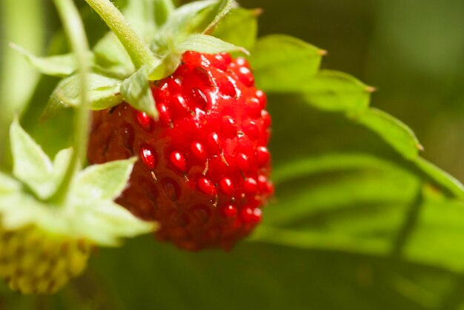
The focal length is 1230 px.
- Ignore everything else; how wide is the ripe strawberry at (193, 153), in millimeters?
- about 12 millimeters
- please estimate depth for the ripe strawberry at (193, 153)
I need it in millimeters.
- about 81 millimeters
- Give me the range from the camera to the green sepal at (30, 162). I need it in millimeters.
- about 75 millimeters
